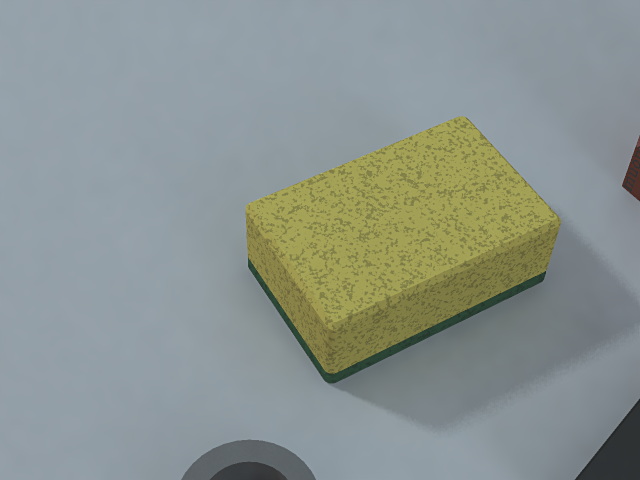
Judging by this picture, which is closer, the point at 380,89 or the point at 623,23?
the point at 380,89

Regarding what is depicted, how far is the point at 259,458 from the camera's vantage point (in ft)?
1.201

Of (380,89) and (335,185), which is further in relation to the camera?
(380,89)

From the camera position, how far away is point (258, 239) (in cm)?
41.2

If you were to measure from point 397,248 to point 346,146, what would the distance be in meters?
0.097

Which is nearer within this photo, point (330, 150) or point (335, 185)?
point (335, 185)

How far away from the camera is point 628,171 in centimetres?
46.4

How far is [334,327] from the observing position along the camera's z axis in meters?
0.379

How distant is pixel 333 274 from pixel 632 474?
0.121 meters

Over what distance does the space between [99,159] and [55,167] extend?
0.062 feet

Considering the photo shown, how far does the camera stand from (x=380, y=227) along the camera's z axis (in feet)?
1.331

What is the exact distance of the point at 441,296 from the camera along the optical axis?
1.317 ft

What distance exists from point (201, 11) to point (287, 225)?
17.9cm

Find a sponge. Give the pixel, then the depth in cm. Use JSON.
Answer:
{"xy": [398, 245], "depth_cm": 40.1}

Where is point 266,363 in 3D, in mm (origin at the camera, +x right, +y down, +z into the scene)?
(-20, 47, 412)

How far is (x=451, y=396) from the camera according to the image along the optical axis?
0.405 meters

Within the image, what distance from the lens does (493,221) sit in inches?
16.09

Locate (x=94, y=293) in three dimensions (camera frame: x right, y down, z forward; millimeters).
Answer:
(-89, 21, 431)
